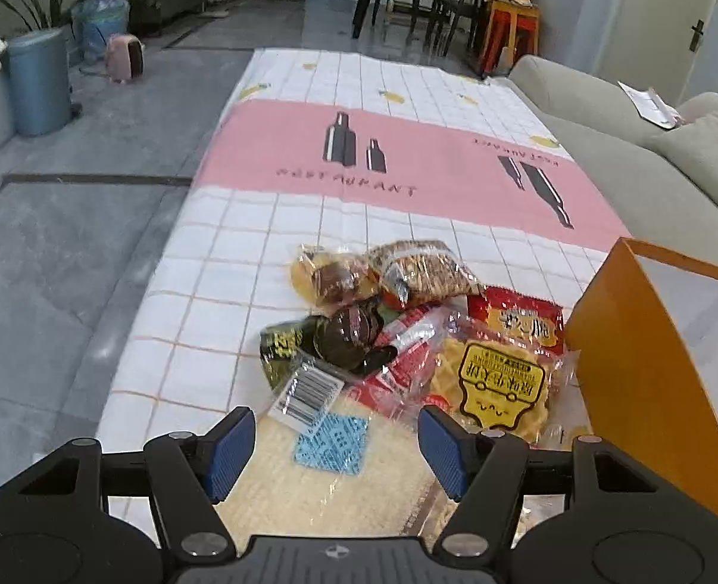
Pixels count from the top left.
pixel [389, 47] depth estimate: 283.0 centimetres
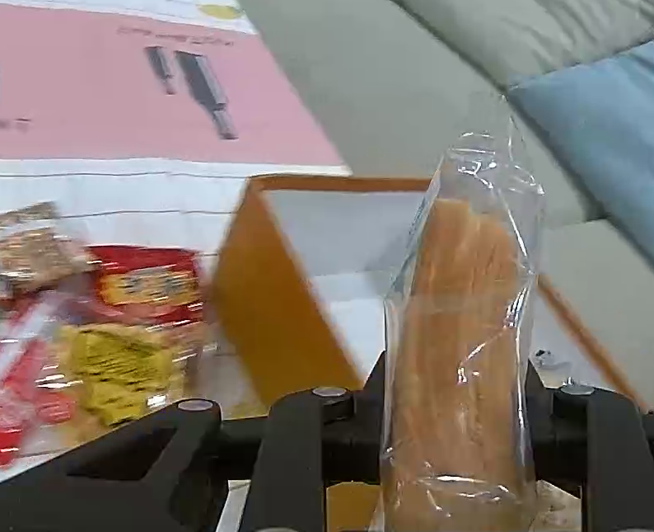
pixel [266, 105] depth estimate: 69.2 centimetres
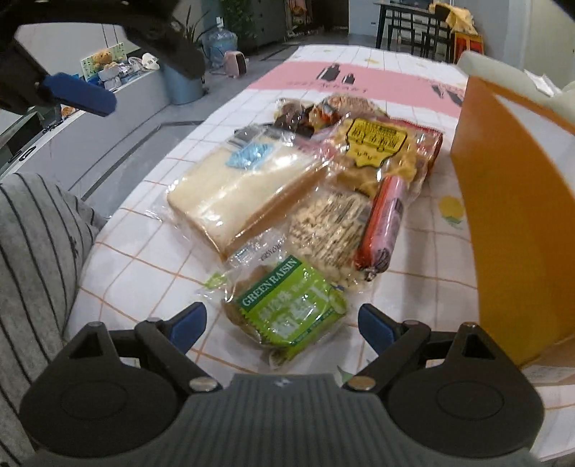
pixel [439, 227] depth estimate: 20.9 centimetres
